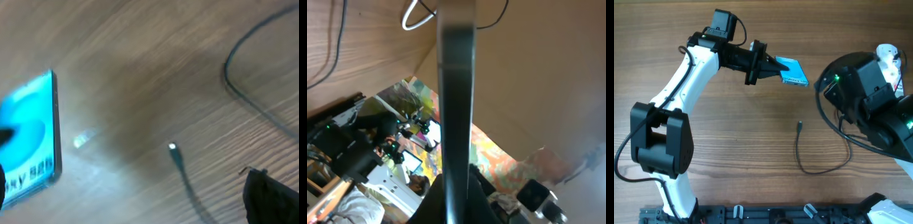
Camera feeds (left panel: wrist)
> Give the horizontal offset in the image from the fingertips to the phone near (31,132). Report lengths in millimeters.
78 mm to the left.
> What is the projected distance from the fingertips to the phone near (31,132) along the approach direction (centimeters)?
10.1 cm.
